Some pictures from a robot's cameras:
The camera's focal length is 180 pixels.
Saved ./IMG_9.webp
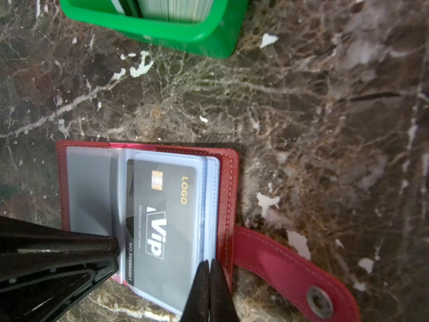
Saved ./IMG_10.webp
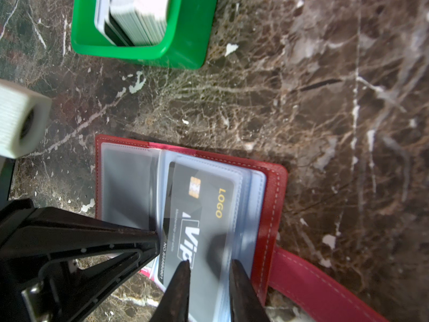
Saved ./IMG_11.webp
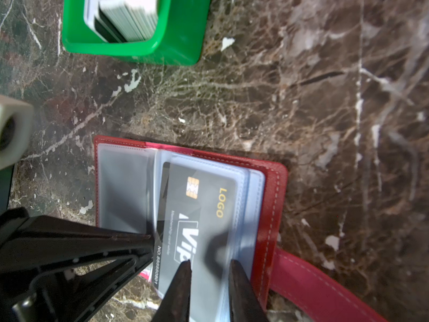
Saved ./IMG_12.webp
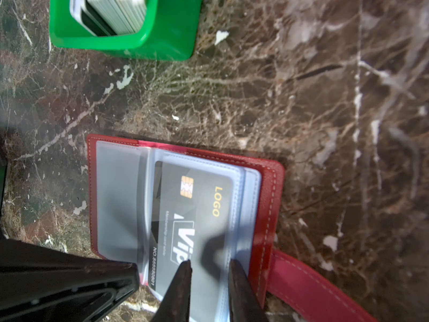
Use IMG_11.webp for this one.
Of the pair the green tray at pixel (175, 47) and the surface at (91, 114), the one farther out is the surface at (91, 114).
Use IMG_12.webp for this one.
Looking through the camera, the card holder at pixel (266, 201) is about 9.0 centimeters away.
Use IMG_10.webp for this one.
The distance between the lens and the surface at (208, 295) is 10.3 centimeters.
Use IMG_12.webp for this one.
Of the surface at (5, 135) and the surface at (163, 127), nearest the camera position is the surface at (163, 127).
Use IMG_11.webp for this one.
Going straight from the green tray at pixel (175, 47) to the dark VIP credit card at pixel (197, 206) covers 8.1 centimeters.
